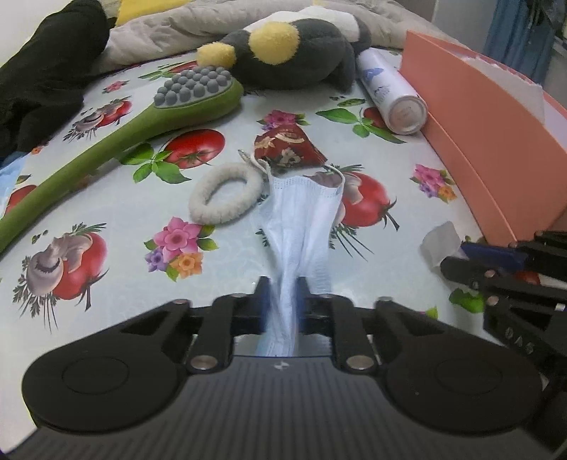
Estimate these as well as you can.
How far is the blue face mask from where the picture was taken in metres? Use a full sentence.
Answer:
The photo places the blue face mask at a depth of 0.183 m.
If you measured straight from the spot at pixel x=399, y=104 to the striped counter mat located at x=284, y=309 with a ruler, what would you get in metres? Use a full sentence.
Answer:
I don't see a striped counter mat.
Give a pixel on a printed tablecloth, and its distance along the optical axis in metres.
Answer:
x=106, y=209, 0.209 m
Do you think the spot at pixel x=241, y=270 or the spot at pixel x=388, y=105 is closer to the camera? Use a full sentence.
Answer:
Comparing the spot at pixel x=241, y=270 with the spot at pixel x=388, y=105, the nearer to the camera is the spot at pixel x=241, y=270.
